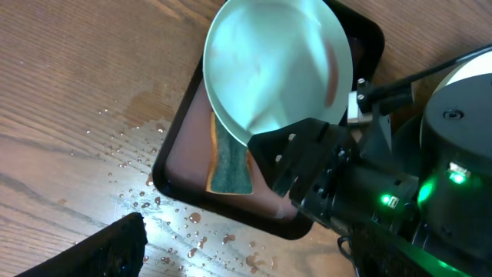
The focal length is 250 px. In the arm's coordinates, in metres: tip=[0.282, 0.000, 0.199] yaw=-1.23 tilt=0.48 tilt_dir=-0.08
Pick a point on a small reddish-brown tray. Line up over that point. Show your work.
Small reddish-brown tray: pixel (188, 154)
Spot straight below the gripper: (211, 164)
Gap right in the picture ≈ -0.027 m
Gap up in the picture ≈ 0.012 m
Picture right, in the arm's axes = (cos(yaw), sin(yaw)) = (cos(-1.23), sin(-1.23)) = (0.334, -0.942)
Picture up, in the arm's axes = (-sin(yaw), cos(yaw)) = (0.942, 0.334)
Move = gap right * picture right + gap up * picture up = -0.027 * (0.334, -0.942) + 0.012 * (0.942, 0.334) = (0.002, 0.029) m
New position = tip + move = (0.282, 0.000) + (0.002, 0.029) = (0.284, 0.029) m
Length of the move = sqrt(0.002^2 + 0.029^2) = 0.029 m
Already lined up (within 0.02 m)? 0.029 >= 0.02, so no
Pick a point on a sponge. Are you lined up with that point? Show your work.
Sponge: pixel (229, 166)
Spot straight below the gripper: (211, 164)
Gap right in the picture ≈ 0.020 m
Gap up in the picture ≈ -0.002 m
Picture right, in the arm's axes = (cos(yaw), sin(yaw)) = (cos(-1.23), sin(-1.23)) = (0.334, -0.942)
Picture up, in the arm's axes = (-sin(yaw), cos(yaw)) = (0.942, 0.334)
Move = gap right * picture right + gap up * picture up = 0.020 * (0.334, -0.942) + (-0.002) * (0.942, 0.334) = (0.005, -0.020) m
New position = tip + move = (0.282, 0.000) + (0.005, -0.020) = (0.287, -0.020) m
Length of the move = sqrt(0.005^2 + (-0.020)^2) = 0.021 m
Lined up (within 0.02 m)? 0.021 >= 0.02, so no
